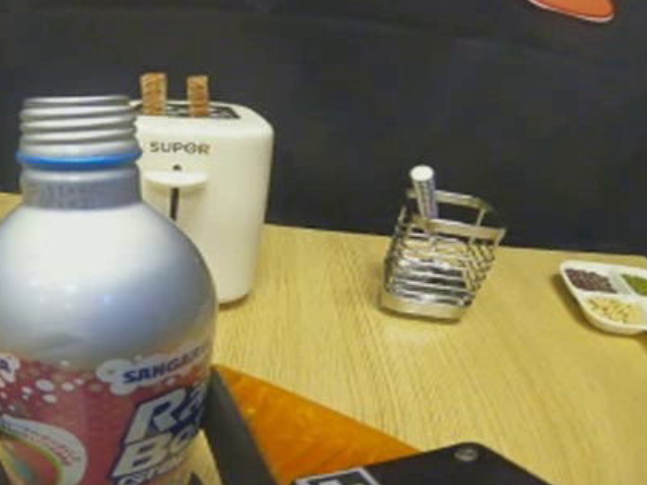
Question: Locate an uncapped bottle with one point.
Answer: 88,332

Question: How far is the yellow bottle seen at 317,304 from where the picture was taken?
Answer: There isn't a yellow bottle in this view.

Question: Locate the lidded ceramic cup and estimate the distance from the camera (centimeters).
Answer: The camera can't see the lidded ceramic cup from here.

